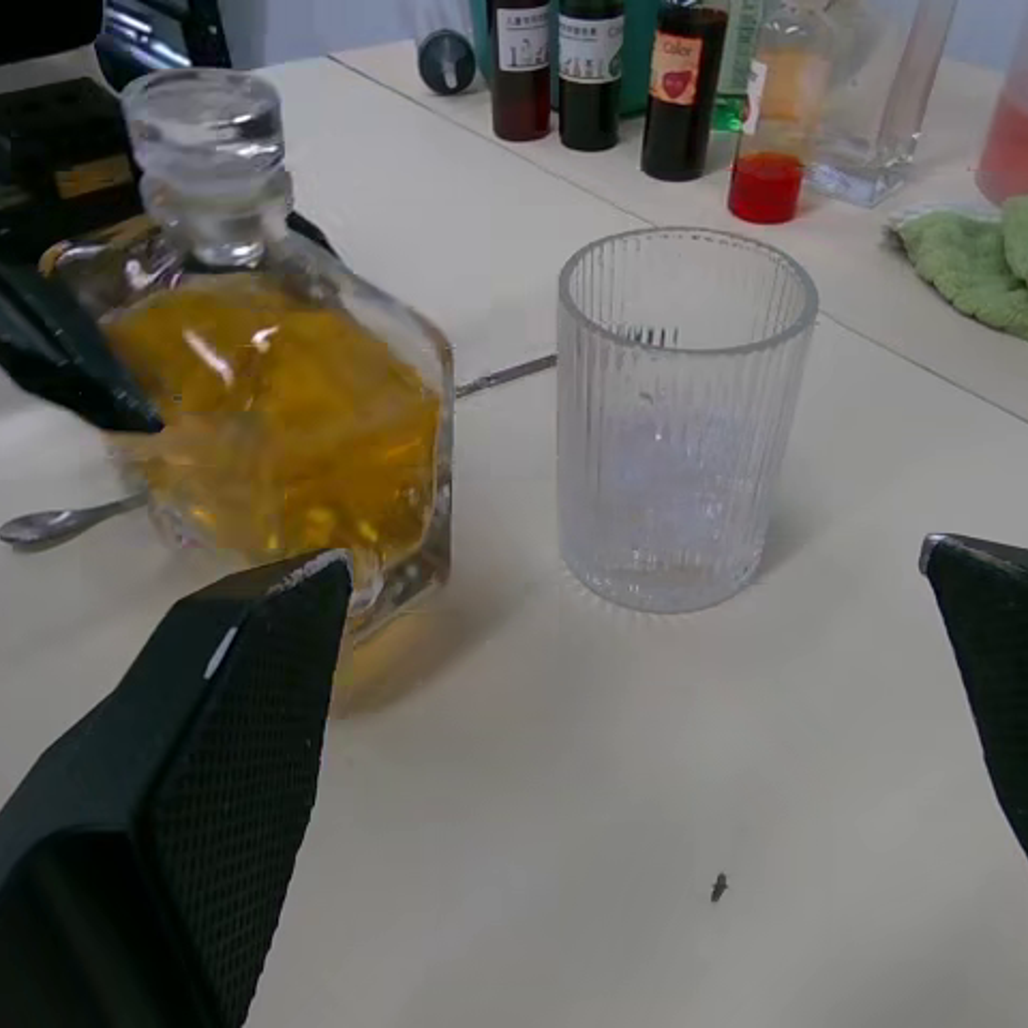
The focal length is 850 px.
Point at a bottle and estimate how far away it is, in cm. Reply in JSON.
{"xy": [690, 33], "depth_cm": 44.4}
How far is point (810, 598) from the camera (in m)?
0.264
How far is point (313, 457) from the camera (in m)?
0.184
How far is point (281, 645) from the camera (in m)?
0.079
